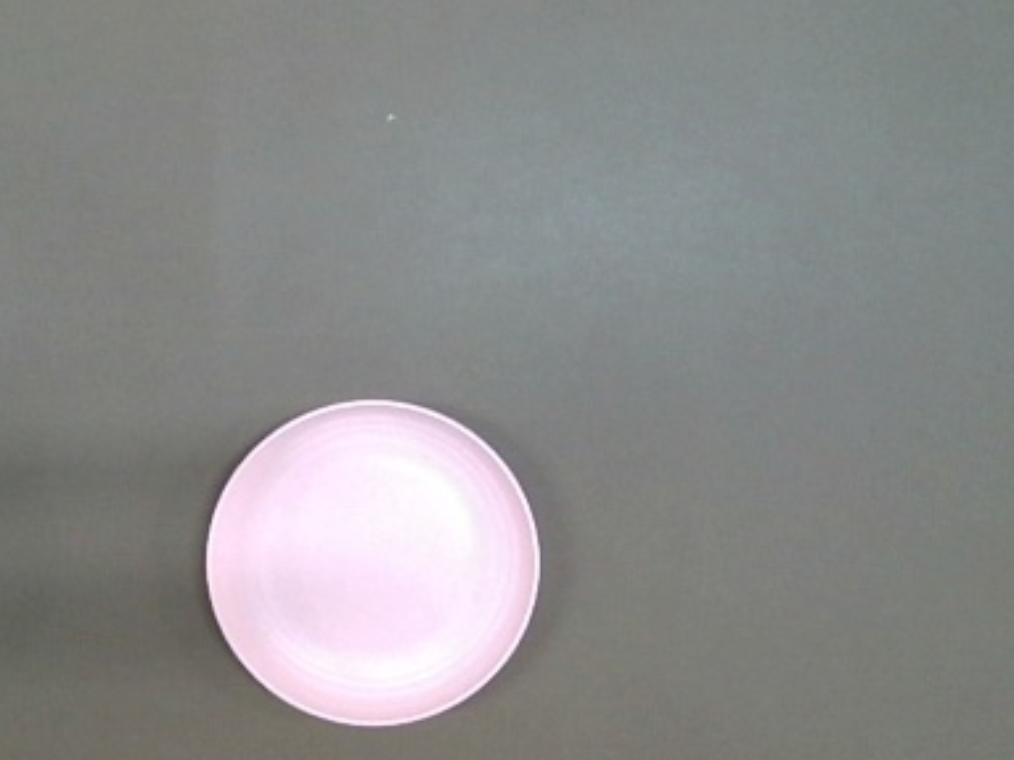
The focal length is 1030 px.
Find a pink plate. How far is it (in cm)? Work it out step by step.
Position in the image: (374, 562)
Endpoints: (255, 446), (489, 680)
Span in pixels = √((489 − 255)² + (680 − 446)²) = 331 px
True span ≈ 19.9 cm
Depth = focal length × true span ÷ span in pixels = 1030 × 19.9 ÷ 331 = 61.9 cm
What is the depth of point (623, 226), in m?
0.61
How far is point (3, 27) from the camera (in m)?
0.60
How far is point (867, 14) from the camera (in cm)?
59.5
